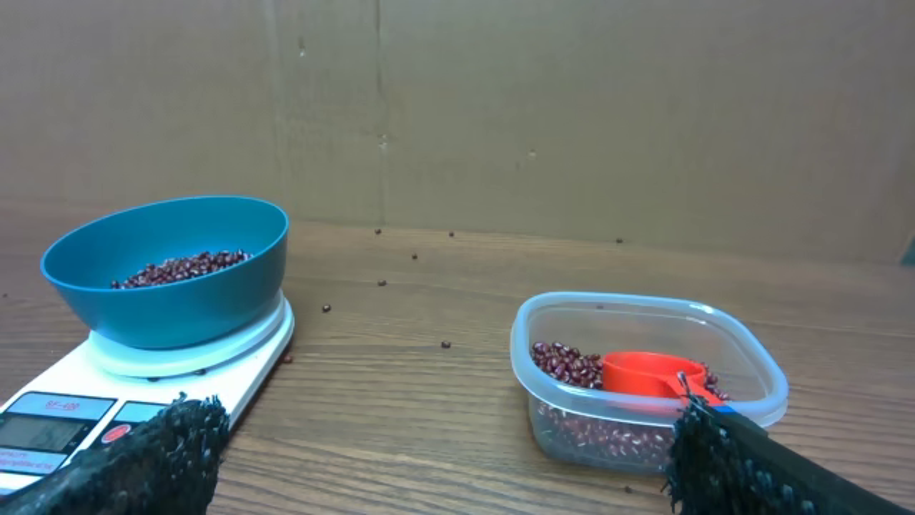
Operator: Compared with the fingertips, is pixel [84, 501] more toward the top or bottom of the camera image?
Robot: Bottom
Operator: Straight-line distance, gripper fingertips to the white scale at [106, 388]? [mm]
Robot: 335 mm
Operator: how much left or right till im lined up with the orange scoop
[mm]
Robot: Right 114 mm
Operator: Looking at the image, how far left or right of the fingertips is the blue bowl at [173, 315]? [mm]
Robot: Left 186 mm
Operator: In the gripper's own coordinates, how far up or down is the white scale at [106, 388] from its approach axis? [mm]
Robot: Down 146 mm
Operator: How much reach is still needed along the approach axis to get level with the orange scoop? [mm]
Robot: 160 mm
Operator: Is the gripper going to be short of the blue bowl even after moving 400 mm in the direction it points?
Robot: No
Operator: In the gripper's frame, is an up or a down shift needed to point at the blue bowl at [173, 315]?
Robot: Down
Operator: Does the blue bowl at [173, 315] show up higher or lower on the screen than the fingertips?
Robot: Higher
